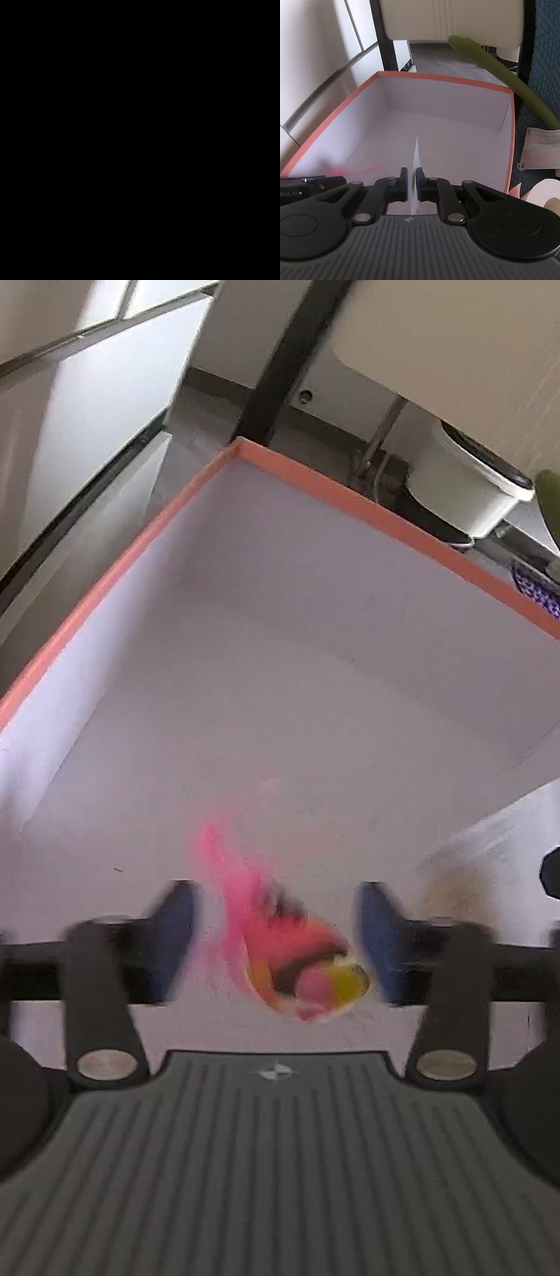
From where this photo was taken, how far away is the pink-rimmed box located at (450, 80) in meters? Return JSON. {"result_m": 0.292}
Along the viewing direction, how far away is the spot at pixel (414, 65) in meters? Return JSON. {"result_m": 0.867}
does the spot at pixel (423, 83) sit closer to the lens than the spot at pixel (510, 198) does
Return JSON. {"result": false}
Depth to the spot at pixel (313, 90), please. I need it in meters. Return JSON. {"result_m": 0.338}
